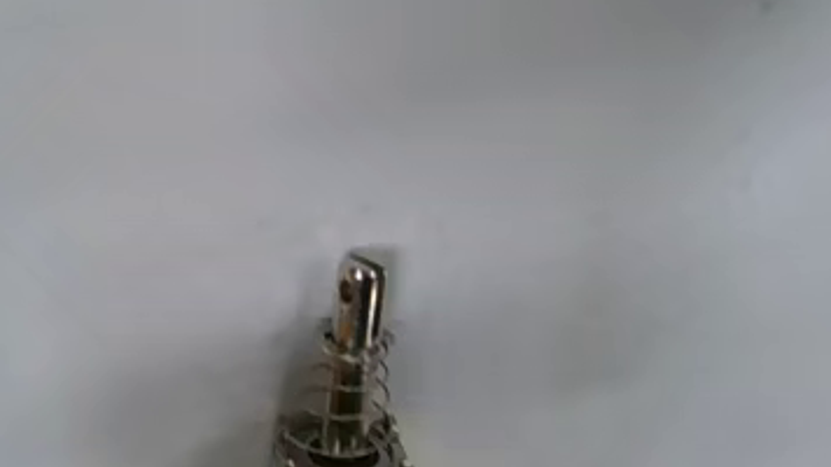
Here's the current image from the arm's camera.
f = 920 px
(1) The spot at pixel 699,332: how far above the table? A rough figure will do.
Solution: 0mm
